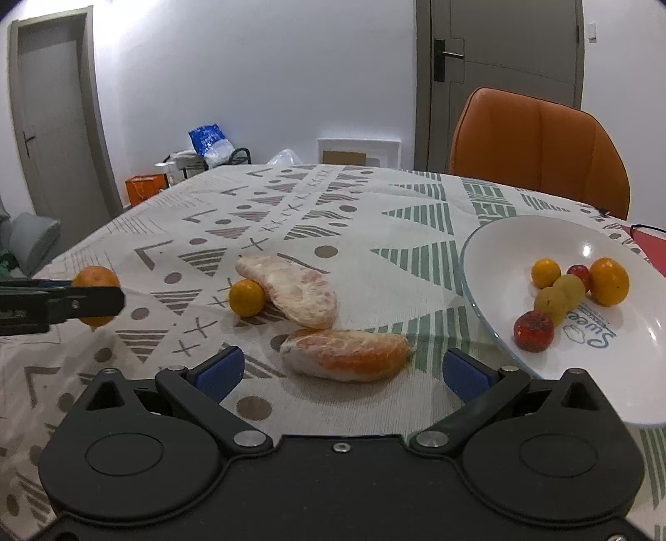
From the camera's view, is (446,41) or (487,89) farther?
(446,41)

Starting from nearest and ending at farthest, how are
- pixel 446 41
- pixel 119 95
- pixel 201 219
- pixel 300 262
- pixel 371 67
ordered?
pixel 300 262 → pixel 201 219 → pixel 446 41 → pixel 371 67 → pixel 119 95

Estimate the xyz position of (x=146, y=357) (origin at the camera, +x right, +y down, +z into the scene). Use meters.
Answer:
(-0.127, 0.054, 0.167)

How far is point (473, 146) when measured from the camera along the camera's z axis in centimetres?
54.3

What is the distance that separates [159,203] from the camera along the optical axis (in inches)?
15.50

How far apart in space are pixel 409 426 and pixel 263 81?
1.864 meters

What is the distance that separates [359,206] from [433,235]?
92 millimetres

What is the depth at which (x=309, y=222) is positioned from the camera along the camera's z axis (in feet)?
0.955

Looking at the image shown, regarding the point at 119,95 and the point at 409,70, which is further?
the point at 119,95

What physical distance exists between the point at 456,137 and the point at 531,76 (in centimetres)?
112.7

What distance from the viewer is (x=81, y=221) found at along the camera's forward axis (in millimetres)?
1867

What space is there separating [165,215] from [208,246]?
0.146 meters

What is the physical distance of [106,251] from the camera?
28.0 cm

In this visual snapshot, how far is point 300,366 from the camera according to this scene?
0.505ft

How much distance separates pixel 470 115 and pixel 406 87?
100.3cm

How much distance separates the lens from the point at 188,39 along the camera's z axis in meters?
1.391

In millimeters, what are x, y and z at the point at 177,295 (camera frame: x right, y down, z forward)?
(-129, 17, 220)

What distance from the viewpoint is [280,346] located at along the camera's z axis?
178 millimetres

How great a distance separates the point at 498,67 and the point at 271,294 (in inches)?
62.81

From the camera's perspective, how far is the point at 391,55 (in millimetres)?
1254

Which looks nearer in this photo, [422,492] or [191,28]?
[422,492]

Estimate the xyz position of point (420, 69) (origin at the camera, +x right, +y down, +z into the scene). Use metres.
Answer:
(0.384, -1.008, 1.252)

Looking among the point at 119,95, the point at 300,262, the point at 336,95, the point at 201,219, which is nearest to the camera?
the point at 300,262
